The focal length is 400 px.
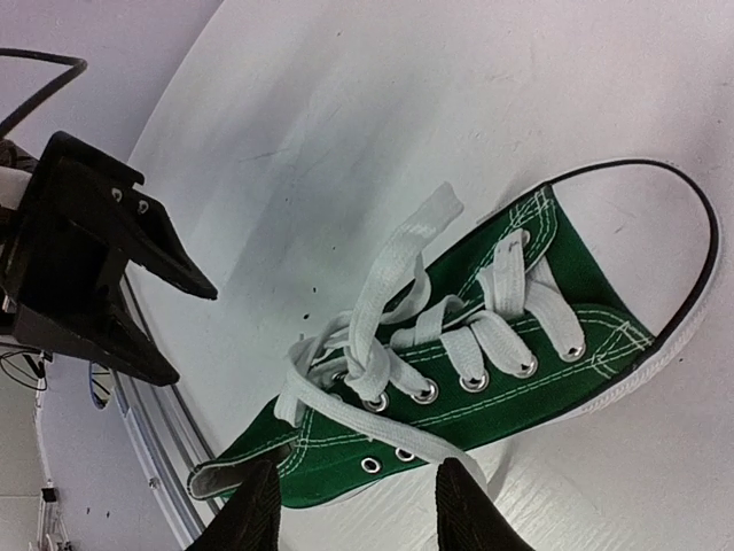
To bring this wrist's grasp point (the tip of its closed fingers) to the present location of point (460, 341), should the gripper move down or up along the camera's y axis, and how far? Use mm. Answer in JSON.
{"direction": "up", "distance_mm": 30}

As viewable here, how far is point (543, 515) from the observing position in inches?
5.54

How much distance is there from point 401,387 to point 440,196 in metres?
0.06

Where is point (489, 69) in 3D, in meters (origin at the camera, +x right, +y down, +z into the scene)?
(0.076, -0.121, 0.202)

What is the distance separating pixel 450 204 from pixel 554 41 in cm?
15.3

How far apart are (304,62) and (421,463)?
312 millimetres

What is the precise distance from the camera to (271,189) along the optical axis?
0.947ft

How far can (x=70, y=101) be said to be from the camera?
1.423 ft

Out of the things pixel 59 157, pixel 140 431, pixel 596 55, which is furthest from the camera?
pixel 140 431

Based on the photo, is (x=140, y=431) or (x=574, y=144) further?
(x=140, y=431)

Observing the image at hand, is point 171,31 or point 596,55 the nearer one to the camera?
point 596,55

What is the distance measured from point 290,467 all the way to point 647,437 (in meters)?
0.15

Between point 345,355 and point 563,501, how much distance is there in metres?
0.12

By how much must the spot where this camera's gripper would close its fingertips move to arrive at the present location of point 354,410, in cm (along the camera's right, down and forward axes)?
(-0.4, -0.5, 3.7)

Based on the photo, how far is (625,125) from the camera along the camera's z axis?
0.499 feet

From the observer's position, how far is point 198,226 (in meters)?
0.34

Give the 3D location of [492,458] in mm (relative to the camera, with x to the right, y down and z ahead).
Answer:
(61, 84, 161)

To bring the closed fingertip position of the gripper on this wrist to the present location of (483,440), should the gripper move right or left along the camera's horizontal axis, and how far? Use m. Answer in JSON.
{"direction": "right", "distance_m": 0.043}

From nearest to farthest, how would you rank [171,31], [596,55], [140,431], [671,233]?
[671,233], [596,55], [140,431], [171,31]

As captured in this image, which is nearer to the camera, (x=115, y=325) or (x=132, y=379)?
(x=115, y=325)

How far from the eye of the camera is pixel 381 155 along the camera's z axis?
23.5 cm

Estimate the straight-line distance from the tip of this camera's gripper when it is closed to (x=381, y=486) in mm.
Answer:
114

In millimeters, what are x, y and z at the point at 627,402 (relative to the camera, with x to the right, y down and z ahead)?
(112, 53, 133)

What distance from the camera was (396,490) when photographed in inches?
7.25

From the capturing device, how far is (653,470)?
0.12 m

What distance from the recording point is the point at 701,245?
10.3 cm

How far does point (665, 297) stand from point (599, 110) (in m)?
0.11
